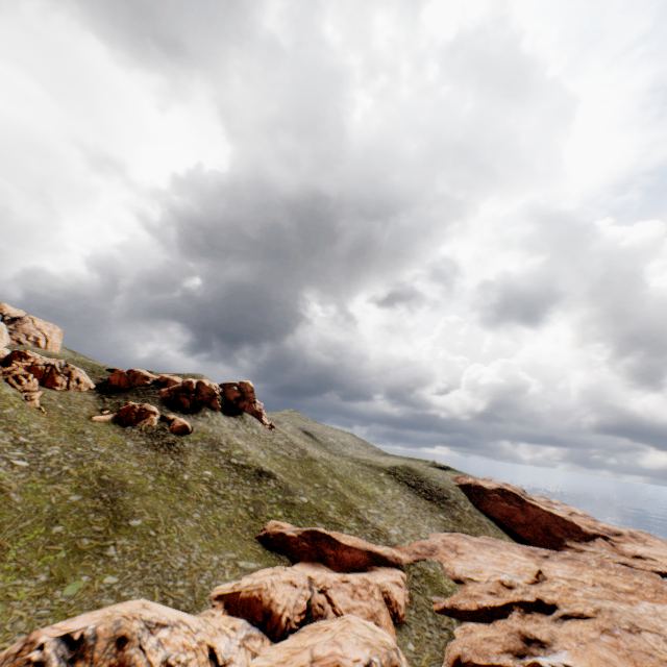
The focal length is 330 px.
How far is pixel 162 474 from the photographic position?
144ft

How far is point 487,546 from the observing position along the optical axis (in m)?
50.9

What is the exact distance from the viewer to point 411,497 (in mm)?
63438

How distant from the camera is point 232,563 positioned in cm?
3344

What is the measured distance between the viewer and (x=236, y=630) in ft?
82.5

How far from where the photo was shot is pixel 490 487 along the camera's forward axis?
235ft

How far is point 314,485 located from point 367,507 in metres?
9.34

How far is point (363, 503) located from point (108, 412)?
45036 mm

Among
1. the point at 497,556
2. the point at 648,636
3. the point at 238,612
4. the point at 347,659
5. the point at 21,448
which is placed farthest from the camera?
the point at 497,556

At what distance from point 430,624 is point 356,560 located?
9.19 m

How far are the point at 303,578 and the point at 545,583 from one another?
29.8m

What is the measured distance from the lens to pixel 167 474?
145 ft

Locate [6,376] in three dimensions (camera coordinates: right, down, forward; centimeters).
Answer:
(-4758, 630, 4856)

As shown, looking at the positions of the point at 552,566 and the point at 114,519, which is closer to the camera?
the point at 114,519

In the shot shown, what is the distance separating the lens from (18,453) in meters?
37.5

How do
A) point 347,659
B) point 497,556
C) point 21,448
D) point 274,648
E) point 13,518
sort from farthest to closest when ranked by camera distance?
point 497,556 > point 21,448 > point 13,518 > point 274,648 > point 347,659

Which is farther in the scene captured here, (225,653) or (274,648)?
(274,648)

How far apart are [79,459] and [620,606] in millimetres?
67036

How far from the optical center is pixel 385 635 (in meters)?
24.9

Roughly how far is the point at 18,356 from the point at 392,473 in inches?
2836

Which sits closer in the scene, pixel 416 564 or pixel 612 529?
pixel 416 564

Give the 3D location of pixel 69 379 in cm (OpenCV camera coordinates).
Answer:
(-4577, 804, 5778)

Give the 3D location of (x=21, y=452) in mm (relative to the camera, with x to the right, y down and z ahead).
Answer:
(-35390, 13530, 37812)
